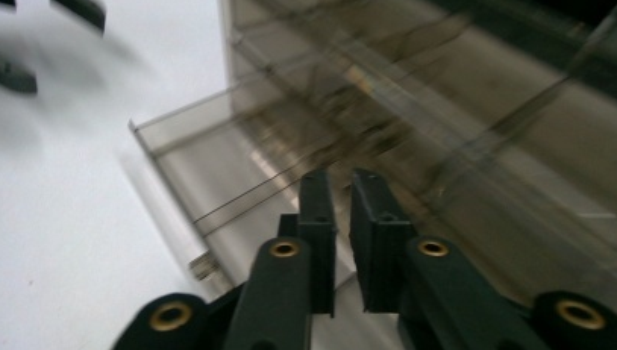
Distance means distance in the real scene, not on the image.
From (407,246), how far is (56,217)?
7.92 inches

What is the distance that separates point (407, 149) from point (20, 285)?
19.3 centimetres

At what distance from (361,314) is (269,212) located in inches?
3.05

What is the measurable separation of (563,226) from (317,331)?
0.378 ft

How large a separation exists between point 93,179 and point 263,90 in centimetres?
12.0

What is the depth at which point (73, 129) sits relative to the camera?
0.230 metres

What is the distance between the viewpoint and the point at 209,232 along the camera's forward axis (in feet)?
0.621

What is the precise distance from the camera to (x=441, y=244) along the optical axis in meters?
0.070

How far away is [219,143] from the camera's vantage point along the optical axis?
0.766ft

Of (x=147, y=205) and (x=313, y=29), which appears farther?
(x=147, y=205)

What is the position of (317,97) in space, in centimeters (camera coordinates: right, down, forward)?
(0.4, -3.6, 15.3)

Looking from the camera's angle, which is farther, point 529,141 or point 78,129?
point 78,129

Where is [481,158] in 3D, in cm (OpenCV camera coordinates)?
(5.4, -0.5, 10.2)

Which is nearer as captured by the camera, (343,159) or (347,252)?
(343,159)

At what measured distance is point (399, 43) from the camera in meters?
0.179

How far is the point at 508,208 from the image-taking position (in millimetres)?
101

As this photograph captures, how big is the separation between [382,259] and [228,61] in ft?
0.584

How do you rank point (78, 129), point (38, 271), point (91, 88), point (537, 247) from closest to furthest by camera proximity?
point (537, 247), point (38, 271), point (78, 129), point (91, 88)

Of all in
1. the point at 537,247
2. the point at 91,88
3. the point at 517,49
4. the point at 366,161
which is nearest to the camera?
the point at 537,247

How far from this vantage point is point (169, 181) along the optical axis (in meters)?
0.208

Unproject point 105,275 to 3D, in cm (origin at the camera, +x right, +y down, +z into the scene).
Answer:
(-10.4, 5.1, 16.9)

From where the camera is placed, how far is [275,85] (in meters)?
0.180

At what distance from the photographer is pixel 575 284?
7.7 centimetres
